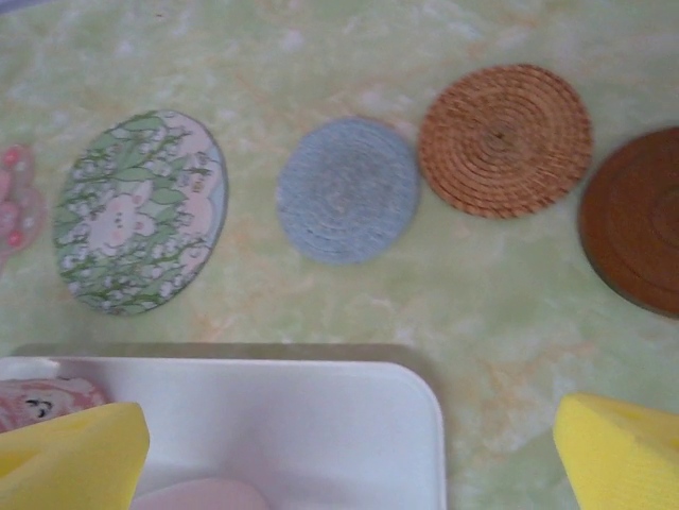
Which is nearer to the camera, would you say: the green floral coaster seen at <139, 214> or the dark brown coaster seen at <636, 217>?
the dark brown coaster
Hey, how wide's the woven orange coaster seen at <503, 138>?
106 millimetres
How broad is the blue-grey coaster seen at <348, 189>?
104 millimetres
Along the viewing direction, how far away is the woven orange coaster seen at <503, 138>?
269 millimetres
